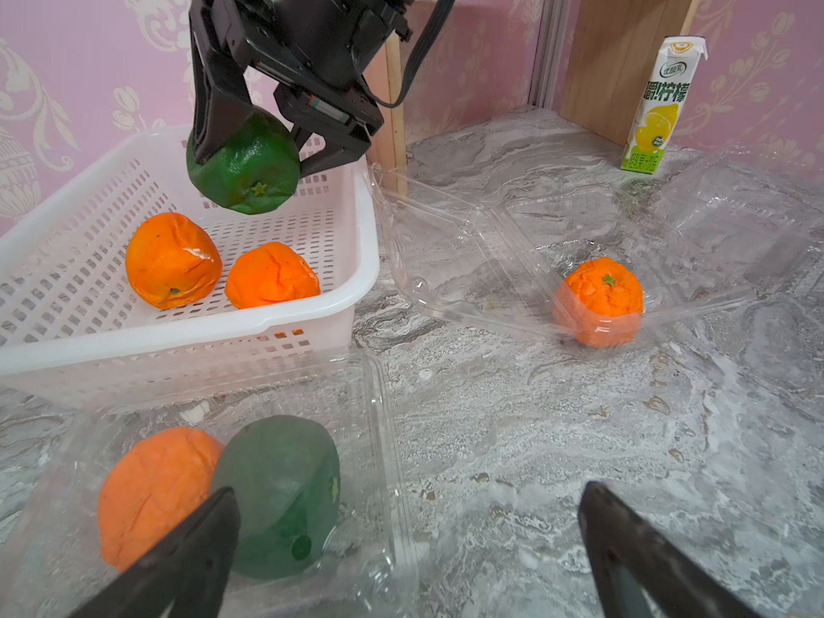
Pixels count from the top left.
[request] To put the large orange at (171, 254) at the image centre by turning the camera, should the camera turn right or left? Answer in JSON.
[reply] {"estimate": "left"}
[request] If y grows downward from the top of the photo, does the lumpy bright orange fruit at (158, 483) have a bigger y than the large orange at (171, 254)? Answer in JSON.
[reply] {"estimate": "yes"}
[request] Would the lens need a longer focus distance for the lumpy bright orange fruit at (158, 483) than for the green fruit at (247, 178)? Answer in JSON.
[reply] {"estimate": "no"}
